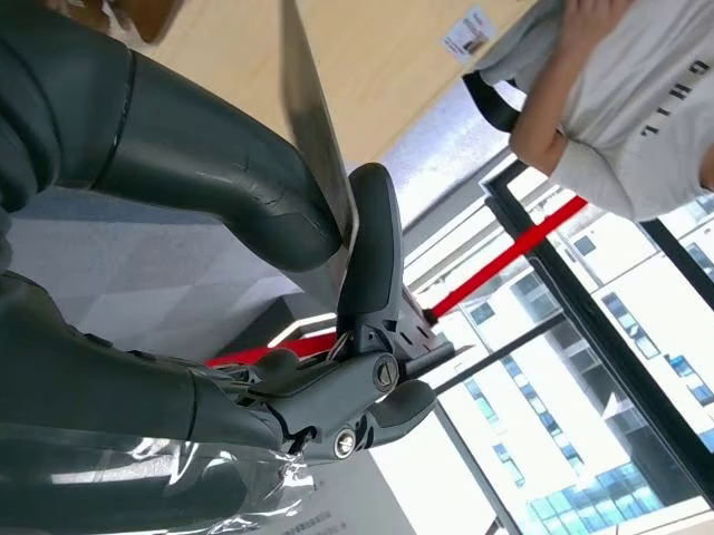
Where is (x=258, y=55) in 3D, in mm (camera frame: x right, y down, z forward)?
(-87, -187, 422)

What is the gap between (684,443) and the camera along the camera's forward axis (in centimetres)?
303.0

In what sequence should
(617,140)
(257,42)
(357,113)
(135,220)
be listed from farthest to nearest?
(135,220) → (617,140) → (357,113) → (257,42)

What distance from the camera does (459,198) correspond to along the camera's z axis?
145.14 inches

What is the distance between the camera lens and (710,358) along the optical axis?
3.113m

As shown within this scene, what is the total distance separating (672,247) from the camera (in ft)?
10.620

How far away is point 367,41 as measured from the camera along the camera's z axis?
1.599 ft

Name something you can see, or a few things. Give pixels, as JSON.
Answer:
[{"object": "thin card", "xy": [311, 128]}]

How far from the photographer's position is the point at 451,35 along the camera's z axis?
55.8 cm

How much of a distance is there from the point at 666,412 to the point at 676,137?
2.850 meters

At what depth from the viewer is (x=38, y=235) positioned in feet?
5.188

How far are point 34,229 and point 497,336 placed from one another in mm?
3267

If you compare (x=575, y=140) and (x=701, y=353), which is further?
(x=701, y=353)

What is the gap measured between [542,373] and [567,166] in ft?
9.759

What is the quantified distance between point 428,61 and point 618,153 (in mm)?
574

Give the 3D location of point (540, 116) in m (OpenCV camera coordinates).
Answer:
(0.360, -0.297, 0.952)

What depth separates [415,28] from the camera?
51.4 cm

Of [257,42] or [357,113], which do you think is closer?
[257,42]
